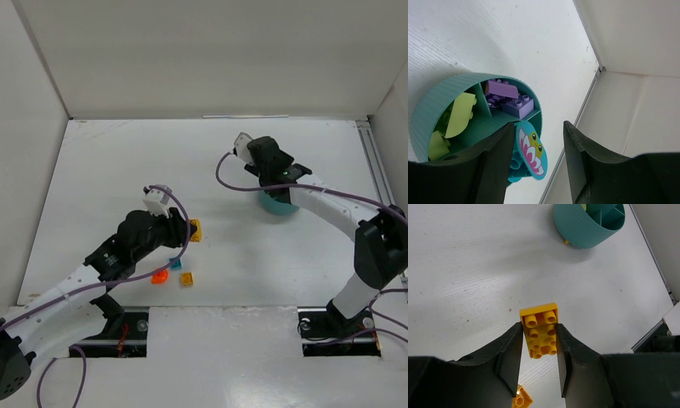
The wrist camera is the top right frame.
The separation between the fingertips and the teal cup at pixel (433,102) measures 11.1 cm.
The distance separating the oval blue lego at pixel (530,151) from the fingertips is 2.7 cm.
